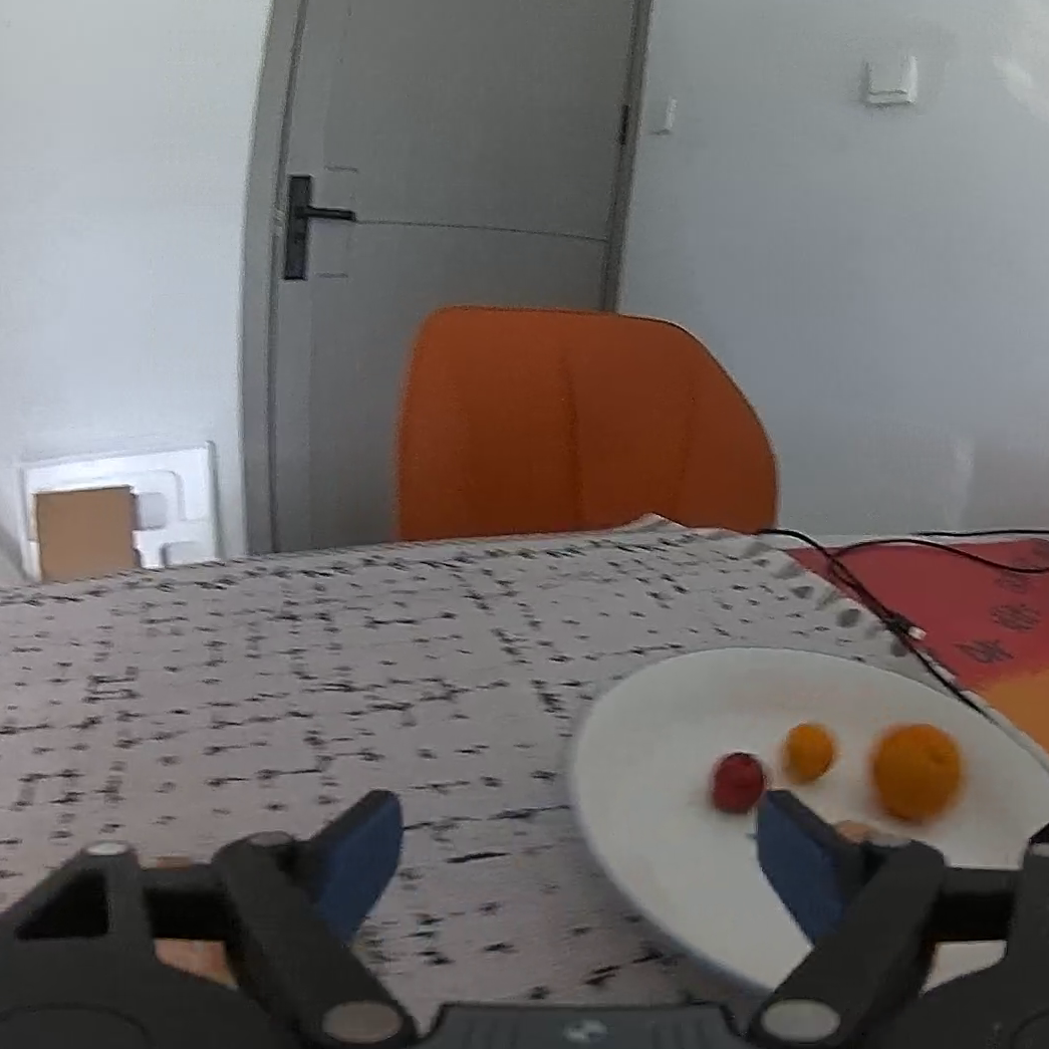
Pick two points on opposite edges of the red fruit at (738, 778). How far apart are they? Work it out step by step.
True size ~ 2.4 cm
Edges: (738, 752), (738, 813)
Apparent size = 813 - 752 = 61 px
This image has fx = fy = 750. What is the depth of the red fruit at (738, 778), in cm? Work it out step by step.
Distance = focal length * true size / apparent size = 750 * 2.4 / 61 = 29.5 cm
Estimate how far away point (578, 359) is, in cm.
82.6
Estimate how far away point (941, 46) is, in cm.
75.7
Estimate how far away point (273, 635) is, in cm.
37.7
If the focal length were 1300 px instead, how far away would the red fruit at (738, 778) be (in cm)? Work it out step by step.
Distance = focal length * true size / apparent size = 1300 * 2.4 / 61 = 51.1 cm
